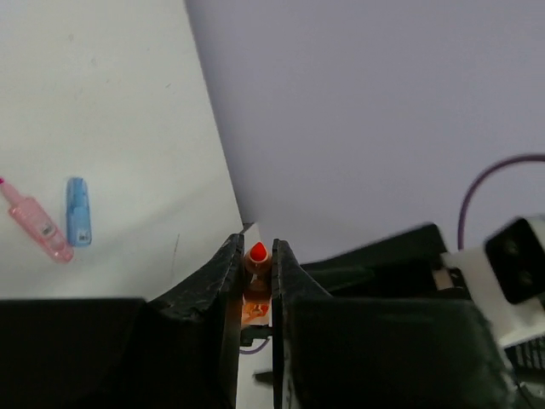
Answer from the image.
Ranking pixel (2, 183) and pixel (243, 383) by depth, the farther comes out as pixel (243, 383).
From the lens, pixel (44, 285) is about 37.0 cm away.
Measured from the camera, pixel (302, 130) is 70.3 cm away.
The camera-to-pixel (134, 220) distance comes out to 49.4 cm.
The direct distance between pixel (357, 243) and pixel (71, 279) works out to 55.6 cm.
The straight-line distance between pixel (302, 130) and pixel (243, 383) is 56.6 cm.
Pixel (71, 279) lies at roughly 39.9 cm from the camera.
